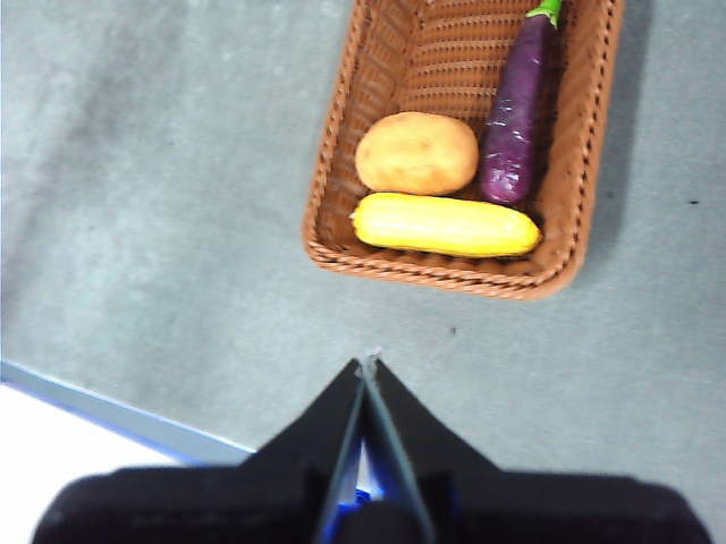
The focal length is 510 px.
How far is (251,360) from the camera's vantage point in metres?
0.431

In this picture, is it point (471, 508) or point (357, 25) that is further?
point (357, 25)

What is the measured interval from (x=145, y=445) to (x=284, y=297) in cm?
17.8

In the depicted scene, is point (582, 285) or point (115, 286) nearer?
point (582, 285)

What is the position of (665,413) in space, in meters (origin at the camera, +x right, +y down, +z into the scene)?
(0.188, 0.092, 0.330)

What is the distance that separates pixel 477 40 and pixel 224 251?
0.281 meters

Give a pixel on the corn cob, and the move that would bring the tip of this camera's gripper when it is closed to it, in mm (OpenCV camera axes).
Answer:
[446,227], offset (51, -55, 216)

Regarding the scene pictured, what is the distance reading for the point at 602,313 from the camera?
1.163 feet

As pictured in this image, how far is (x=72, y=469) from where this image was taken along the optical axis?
46.5 centimetres

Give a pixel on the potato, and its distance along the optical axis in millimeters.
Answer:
(415, 153), 348 millimeters

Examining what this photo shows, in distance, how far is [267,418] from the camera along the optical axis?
0.416m

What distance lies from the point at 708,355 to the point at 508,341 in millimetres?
124

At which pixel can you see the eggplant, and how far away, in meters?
(517,118), 0.347 meters

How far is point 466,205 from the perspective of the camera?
0.350m

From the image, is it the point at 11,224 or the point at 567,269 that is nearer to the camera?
the point at 567,269

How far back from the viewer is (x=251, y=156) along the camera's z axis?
18.77 inches

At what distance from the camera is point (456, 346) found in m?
0.381

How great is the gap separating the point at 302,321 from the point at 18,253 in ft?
1.140

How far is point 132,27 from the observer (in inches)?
22.39

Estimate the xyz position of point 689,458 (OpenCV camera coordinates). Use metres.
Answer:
(0.198, 0.118, 0.321)
